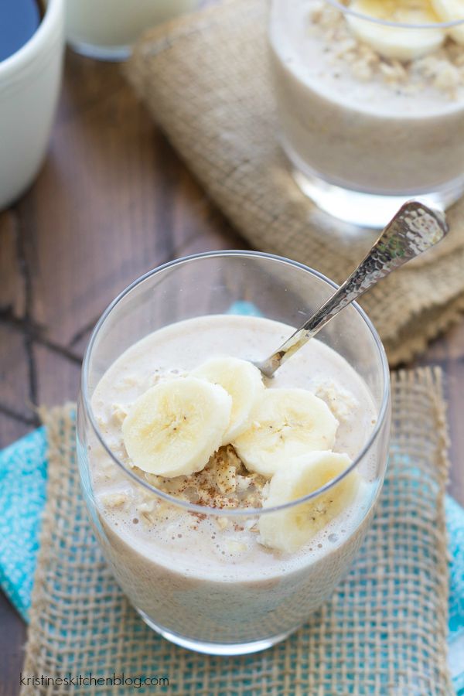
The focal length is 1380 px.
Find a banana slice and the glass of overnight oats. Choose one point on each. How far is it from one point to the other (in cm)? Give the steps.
Banana slice: at (176, 426), depth ≈ 40.8 cm
Glass of overnight oats: at (229, 446), depth ≈ 41.7 cm
Gap across the image ≈ 1.7 cm
Depth gap = 41.7 - 40.8 = 0.9 cm
Total distance = √(gap across the image² + depth gap²) = √(1.7² + 0.9²) = 1.9 cm
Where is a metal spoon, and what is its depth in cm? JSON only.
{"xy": [370, 271], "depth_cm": 41.8}
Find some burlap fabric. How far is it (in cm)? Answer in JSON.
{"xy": [327, 647], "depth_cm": 45.7}
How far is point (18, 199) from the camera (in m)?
0.593
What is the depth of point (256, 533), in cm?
39.8
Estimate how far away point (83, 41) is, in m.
0.639
